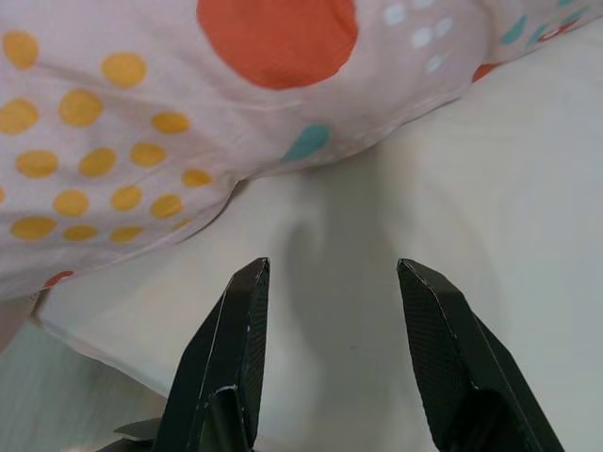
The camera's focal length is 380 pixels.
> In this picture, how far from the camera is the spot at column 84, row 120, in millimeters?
approx. 122mm
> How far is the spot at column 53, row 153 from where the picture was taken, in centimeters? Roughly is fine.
approx. 13cm
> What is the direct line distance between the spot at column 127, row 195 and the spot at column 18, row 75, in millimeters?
approx. 55mm
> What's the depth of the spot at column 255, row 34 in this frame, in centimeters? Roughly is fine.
approx. 12cm
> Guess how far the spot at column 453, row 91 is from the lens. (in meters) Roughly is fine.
approx. 0.19m
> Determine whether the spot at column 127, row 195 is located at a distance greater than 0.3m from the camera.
no
